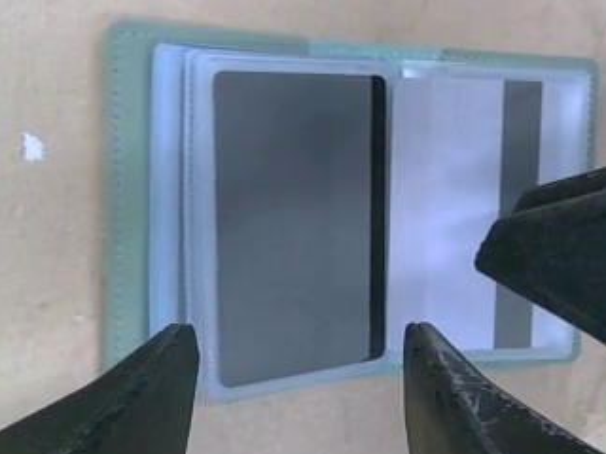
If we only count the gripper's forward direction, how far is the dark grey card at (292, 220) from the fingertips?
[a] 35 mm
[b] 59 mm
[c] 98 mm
[b]
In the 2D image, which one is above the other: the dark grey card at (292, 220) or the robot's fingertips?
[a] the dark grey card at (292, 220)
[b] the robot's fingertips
[a]
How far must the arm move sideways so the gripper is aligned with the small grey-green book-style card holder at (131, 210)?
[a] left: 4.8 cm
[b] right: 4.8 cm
[a]
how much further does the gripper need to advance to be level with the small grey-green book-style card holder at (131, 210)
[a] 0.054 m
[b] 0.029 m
[a]
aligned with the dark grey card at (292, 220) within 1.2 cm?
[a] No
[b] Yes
[a]
